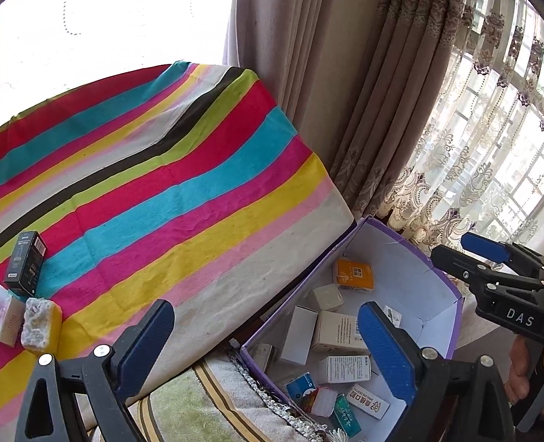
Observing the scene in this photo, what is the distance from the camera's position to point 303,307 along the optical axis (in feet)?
1.13

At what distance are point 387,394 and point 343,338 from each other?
0.14 m

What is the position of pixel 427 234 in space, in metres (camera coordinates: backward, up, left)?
(-0.939, -0.052, -0.739)

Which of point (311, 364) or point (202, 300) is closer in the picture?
point (202, 300)

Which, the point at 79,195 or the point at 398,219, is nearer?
the point at 79,195

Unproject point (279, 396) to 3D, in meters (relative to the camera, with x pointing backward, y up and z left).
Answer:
(-0.176, -0.164, -0.008)

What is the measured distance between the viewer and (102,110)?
419mm

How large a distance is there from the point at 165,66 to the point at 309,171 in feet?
1.66

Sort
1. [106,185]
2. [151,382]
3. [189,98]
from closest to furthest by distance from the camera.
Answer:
1. [151,382]
2. [106,185]
3. [189,98]

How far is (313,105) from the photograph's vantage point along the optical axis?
0.74m

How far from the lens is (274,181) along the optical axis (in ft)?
1.27

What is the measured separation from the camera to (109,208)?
0.966 ft

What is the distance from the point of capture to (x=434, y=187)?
854 mm

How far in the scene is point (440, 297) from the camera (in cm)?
32.7

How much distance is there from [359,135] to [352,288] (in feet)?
2.39

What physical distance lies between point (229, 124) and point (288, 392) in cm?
43.4

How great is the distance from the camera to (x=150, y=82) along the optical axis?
48.2 centimetres

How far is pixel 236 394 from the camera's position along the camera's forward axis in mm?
157

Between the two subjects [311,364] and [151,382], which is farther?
[311,364]

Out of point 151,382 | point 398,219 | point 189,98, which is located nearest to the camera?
point 151,382

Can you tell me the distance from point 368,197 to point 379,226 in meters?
0.68

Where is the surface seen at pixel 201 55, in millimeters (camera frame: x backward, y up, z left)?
(-565, 512, 208)

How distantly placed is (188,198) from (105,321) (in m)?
0.21
